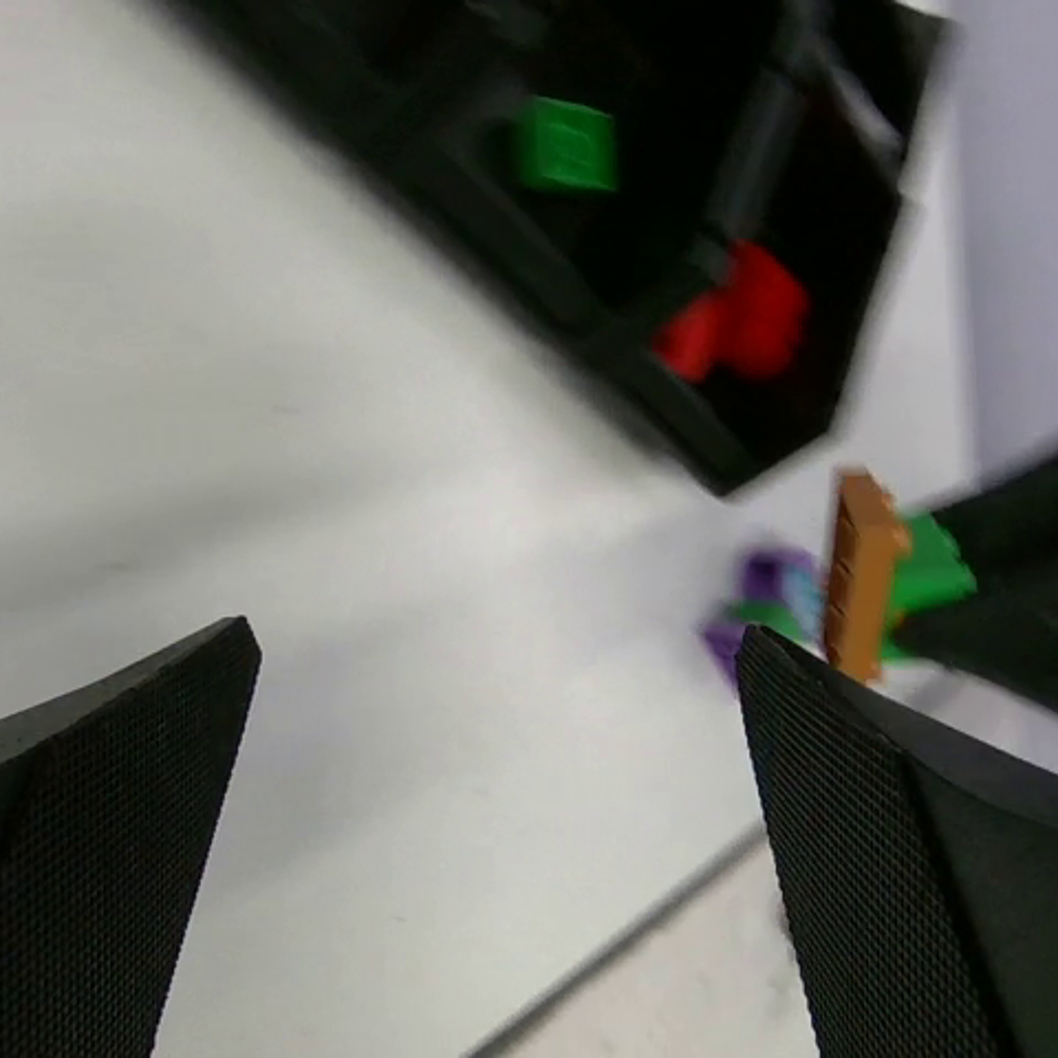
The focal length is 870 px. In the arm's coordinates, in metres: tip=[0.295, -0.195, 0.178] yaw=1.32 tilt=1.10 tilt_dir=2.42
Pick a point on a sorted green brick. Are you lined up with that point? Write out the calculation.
Sorted green brick: pixel (565, 137)
Going straight down, the gripper lands at: (160, 598)
Gap right in the image: about 0.150 m
Gap up in the image: about 0.192 m
Image right, in the arm's axes = (cos(yaw), sin(yaw)) = (cos(1.32), sin(1.32)) = (0.248, 0.969)
Image up, in the arm's axes = (-sin(yaw), cos(yaw)) = (-0.969, 0.248)
Move = gap right * image right + gap up * image up = 0.150 * (0.248, 0.969) + 0.192 * (-0.969, 0.248) = (-0.149, 0.193) m
Goal = tip + move = (0.295, -0.195) + (-0.149, 0.193) = (0.146, -0.002) m
Length of the move = sqrt((-0.149)^2 + 0.193^2) = 0.244 m
Lined up (within 0.02 m)? 0.244 >= 0.02, so no
